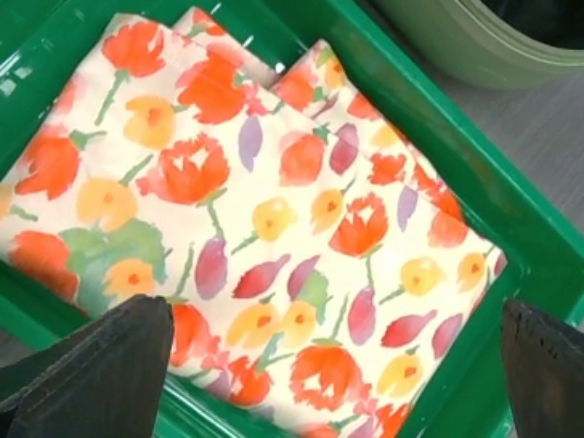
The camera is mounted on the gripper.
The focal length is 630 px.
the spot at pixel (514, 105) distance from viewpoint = 0.46 m
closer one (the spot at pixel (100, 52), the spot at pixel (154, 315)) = The spot at pixel (154, 315)
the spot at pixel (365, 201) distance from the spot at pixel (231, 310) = 0.10 m
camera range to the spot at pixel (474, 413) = 0.39 m
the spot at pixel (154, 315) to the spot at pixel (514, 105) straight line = 0.39 m
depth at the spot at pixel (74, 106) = 0.34 m
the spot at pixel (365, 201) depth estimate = 0.38 m
